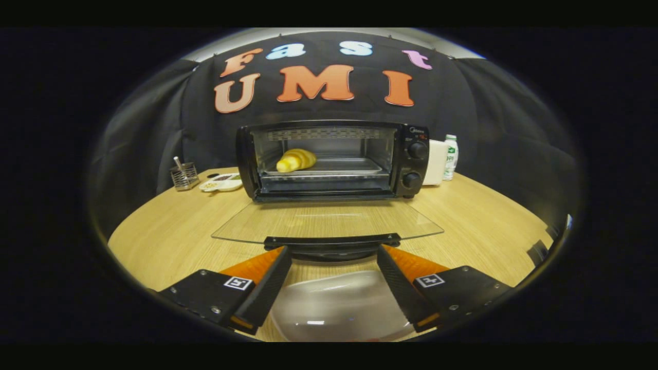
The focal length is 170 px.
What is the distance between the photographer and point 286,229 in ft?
0.83

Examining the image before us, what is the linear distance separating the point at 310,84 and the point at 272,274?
85.6 cm

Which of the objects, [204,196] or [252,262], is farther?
[204,196]

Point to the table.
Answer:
(169, 231)

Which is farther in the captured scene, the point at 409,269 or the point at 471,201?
the point at 471,201

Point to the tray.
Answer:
[339, 167]

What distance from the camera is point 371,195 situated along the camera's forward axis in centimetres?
32.2

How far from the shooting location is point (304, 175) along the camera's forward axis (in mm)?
330

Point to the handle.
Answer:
[331, 241]

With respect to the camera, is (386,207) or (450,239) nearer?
(450,239)

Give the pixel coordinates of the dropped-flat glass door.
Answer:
(329,221)

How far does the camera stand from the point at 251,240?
22.1cm

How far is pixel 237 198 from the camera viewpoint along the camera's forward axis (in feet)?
1.21

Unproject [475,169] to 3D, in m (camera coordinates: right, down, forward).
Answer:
(0.966, -0.171, 0.824)

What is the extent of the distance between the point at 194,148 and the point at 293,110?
2.384 ft

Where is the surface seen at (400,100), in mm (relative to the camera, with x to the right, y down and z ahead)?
(339, -528, 678)

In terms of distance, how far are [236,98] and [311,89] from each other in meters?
0.41

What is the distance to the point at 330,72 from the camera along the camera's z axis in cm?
61.2

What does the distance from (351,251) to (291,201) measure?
8.07 inches

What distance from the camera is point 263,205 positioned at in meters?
0.34

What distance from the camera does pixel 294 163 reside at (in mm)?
327
